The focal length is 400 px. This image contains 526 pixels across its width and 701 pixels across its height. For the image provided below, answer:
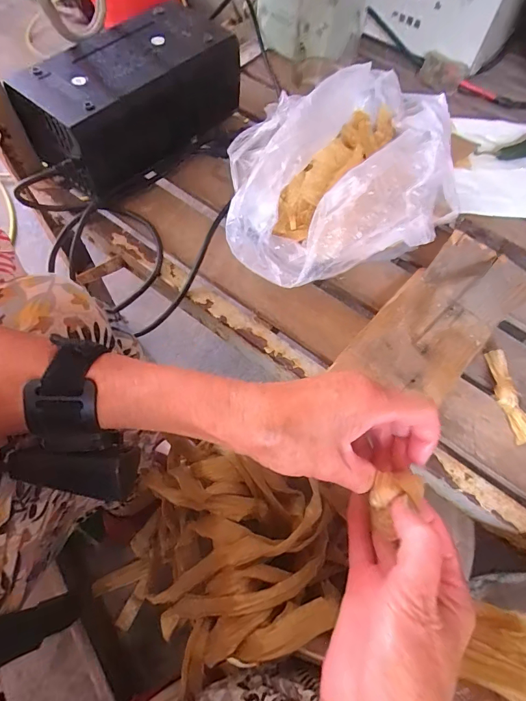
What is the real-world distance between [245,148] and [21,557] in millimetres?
392

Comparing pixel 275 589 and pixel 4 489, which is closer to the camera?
pixel 4 489

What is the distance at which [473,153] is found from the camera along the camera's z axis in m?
0.460

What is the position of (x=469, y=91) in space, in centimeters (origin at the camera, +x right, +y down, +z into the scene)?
(26.3, -33.0, 50.8)

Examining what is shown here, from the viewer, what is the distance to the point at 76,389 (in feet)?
0.678

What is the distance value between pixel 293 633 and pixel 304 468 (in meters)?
0.207

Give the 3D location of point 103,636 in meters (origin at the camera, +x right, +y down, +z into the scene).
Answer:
(-0.216, 0.387, 0.539)

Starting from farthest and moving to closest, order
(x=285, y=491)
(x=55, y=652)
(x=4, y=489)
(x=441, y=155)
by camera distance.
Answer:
(x=55, y=652), (x=285, y=491), (x=441, y=155), (x=4, y=489)

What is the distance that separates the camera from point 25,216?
0.892 m

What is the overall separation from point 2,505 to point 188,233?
0.925 feet

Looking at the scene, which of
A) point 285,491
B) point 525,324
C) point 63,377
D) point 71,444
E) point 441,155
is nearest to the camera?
point 63,377

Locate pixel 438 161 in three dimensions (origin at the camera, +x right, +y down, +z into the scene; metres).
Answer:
(0.146, -0.157, 0.332)

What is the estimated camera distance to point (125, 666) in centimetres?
51.3

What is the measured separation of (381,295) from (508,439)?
0.163 meters

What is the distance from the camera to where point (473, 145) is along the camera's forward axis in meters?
0.467

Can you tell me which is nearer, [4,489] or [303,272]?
[4,489]

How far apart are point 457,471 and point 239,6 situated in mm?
601

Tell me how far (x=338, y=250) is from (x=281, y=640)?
1.082 ft

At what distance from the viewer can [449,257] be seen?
0.324m

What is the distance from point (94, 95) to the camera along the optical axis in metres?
0.357

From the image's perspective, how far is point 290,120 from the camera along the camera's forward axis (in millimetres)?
369

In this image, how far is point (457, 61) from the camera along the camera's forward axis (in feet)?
1.631
